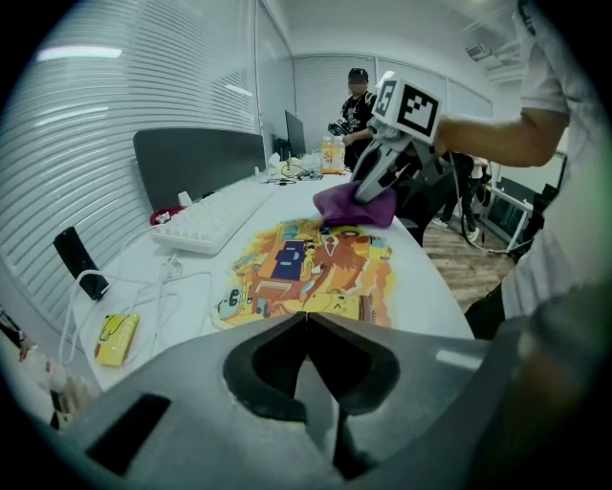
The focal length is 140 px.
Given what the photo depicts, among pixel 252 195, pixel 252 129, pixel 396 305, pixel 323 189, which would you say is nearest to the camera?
pixel 396 305

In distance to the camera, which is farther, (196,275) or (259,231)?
(259,231)

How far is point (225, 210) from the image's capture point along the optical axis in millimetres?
258

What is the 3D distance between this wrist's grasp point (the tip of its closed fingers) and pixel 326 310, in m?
0.017

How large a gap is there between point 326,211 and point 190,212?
0.826 ft

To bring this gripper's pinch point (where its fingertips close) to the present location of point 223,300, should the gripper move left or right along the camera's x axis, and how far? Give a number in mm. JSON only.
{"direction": "left", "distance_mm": 92}

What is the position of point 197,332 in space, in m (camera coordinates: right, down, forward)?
(-0.097, 0.080, 0.100)

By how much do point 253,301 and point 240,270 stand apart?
0.053m

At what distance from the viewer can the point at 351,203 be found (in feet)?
0.758

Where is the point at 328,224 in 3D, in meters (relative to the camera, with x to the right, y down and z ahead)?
(0.040, -0.035, 0.254)

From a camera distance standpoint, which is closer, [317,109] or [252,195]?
[252,195]

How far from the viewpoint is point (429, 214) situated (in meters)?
0.604

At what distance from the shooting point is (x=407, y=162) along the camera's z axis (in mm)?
170

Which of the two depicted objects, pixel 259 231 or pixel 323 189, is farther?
pixel 323 189

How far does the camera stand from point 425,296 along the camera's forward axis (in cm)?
12.5

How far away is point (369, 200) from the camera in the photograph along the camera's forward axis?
8.61 inches

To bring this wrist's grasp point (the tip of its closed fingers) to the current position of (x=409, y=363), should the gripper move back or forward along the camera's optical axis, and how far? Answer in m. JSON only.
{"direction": "back", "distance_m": 0.070}

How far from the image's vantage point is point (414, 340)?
0.052 m

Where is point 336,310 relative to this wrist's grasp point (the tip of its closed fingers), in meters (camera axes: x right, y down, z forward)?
(0.019, 0.006, 0.011)

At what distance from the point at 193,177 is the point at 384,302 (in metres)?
0.590

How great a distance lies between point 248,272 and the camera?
0.164 meters

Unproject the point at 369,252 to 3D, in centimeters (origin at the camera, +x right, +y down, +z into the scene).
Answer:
(8.7, 1.1, 18.7)

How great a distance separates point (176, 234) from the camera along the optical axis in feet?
0.590

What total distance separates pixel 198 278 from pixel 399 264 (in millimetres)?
255

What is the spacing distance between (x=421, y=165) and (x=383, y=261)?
0.490 feet

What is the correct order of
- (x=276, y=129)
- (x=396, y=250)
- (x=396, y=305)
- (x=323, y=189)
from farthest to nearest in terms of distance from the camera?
1. (x=276, y=129)
2. (x=323, y=189)
3. (x=396, y=250)
4. (x=396, y=305)

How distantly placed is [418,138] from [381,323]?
213mm
